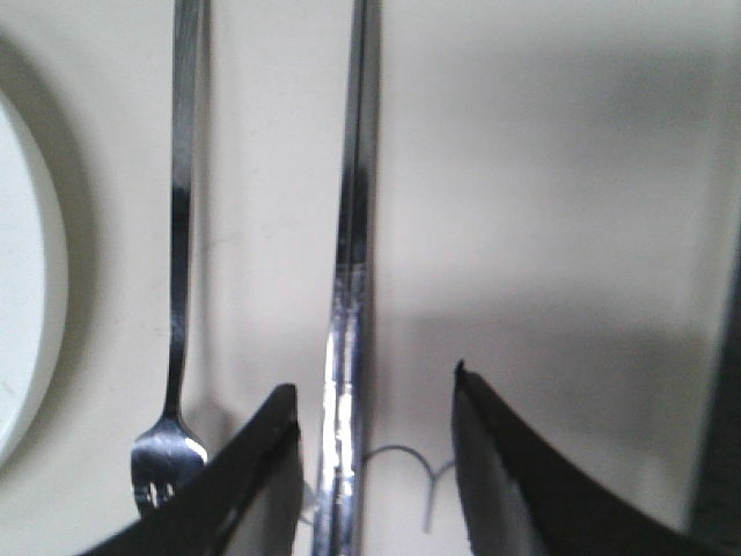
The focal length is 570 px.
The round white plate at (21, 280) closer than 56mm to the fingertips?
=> No.
